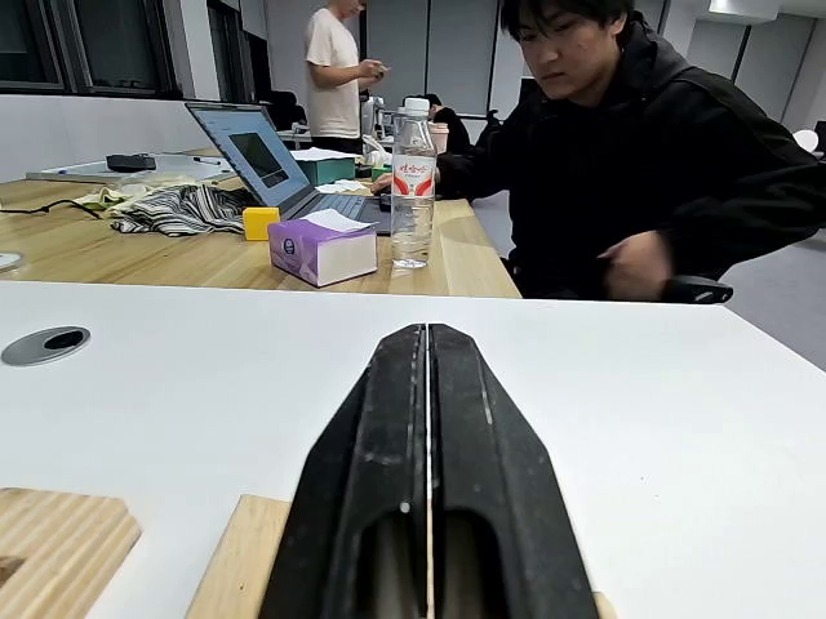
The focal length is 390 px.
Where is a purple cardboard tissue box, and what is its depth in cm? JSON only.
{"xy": [325, 248], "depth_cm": 48.0}
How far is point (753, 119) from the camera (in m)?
0.597
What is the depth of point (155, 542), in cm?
18.9
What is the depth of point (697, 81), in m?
0.638
